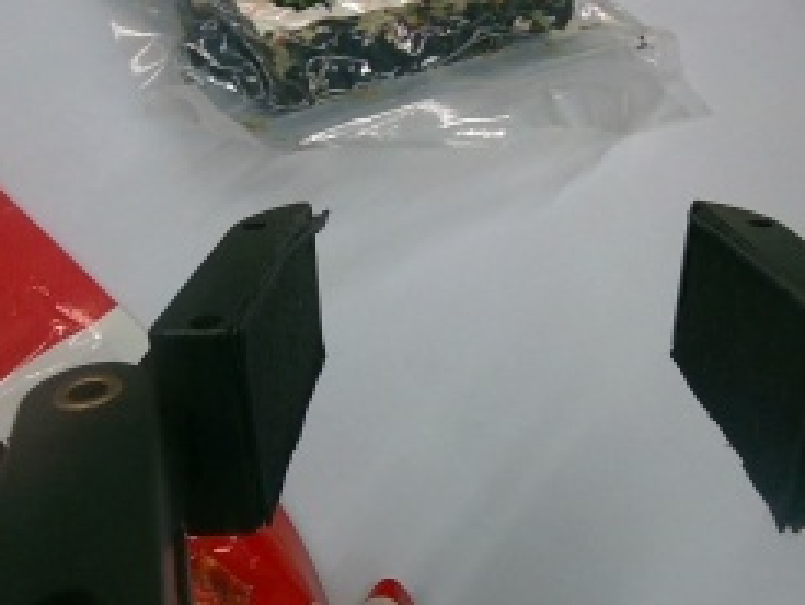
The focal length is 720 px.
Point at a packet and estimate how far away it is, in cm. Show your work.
Pixel: (310, 4)
Endpoints: (113, 21), (635, 21)
Size in pixels = 635 − 113 = 522 px
Actual size ≈ 18.8 cm
Depth = focal length × actual size / size in pixels = 720 × 18.8 / 522 = 25.9 cm
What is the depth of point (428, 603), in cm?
15.1
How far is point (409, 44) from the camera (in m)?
0.246
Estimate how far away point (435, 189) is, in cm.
22.3
